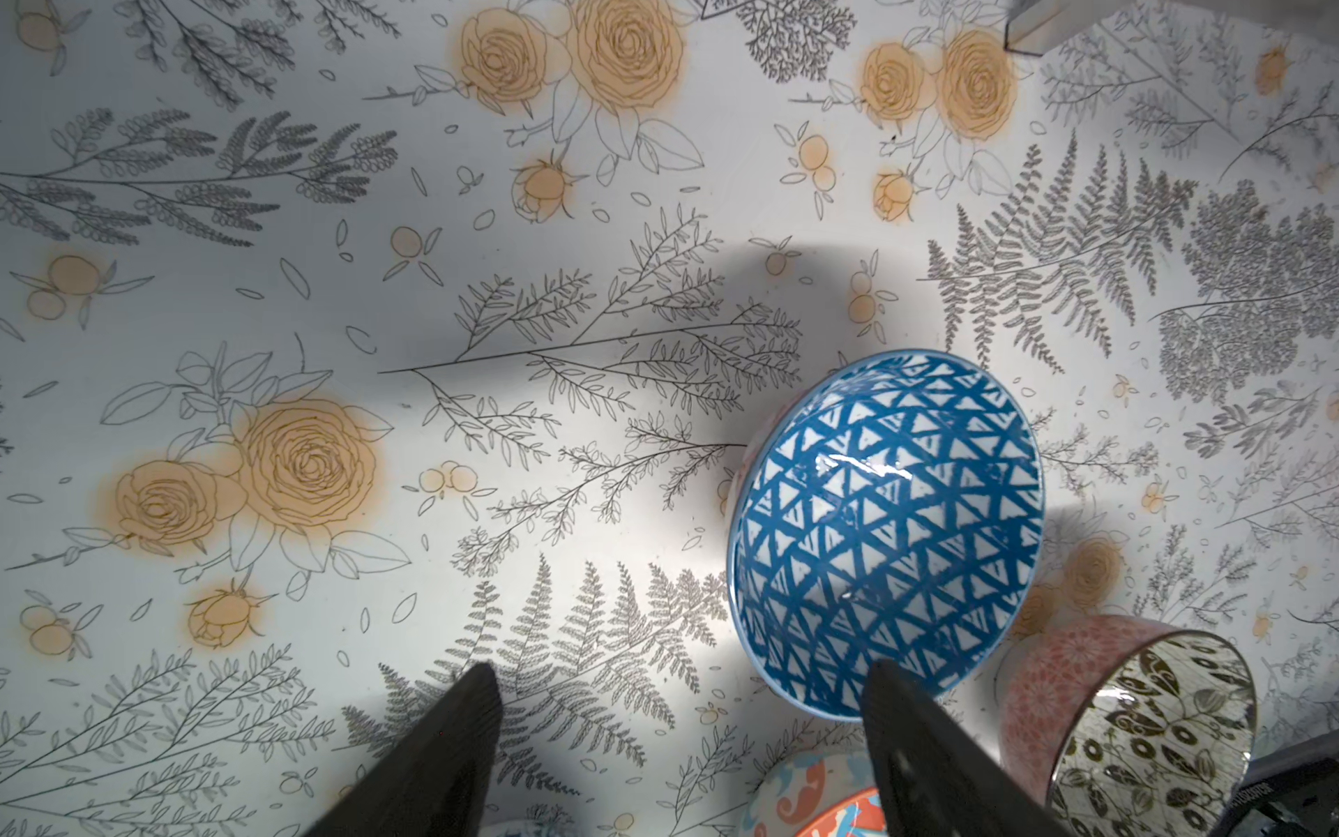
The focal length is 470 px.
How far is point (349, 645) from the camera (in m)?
0.170
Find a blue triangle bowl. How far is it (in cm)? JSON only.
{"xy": [885, 537], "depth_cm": 20.0}
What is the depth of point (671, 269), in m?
0.178
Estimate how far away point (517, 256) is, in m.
0.164
